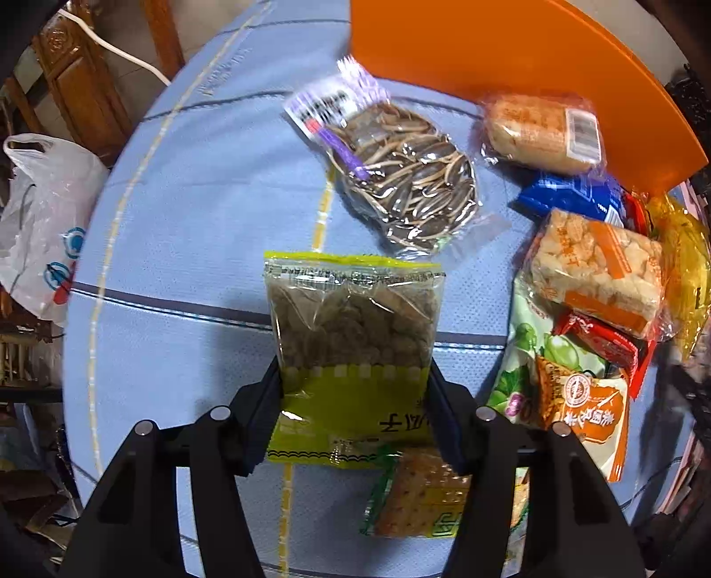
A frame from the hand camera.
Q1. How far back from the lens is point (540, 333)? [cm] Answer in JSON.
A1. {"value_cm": 11.9}

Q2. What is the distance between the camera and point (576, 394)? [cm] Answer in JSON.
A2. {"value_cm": 8.5}

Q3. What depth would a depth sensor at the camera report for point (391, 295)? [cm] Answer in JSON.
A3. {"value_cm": 9.3}

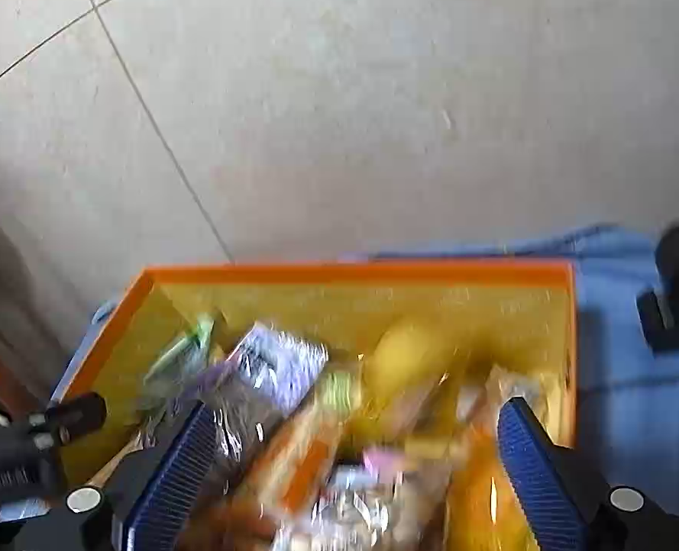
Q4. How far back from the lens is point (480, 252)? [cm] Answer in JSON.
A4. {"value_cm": 38.0}

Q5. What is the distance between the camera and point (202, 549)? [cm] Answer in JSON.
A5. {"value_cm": 22.6}

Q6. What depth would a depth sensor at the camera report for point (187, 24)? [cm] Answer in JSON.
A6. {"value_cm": 29.2}

